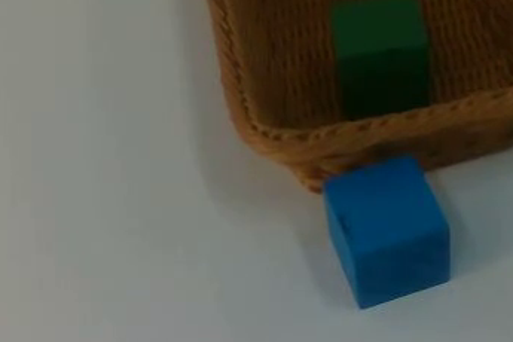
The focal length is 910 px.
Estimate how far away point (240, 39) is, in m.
0.503
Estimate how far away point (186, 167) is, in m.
0.531
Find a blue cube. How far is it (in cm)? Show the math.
Position in the image: (387, 228)
Edges: (369, 167), (409, 293)
Size in the image = √((409 − 369)² + (293 − 167)²) = 132 px
Real size ≈ 6.6 cm
Distance from the camera = focal length × real size ÷ size in the image = 910 × 6.6 ÷ 132 = 45.5 cm
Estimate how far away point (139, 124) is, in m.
0.557
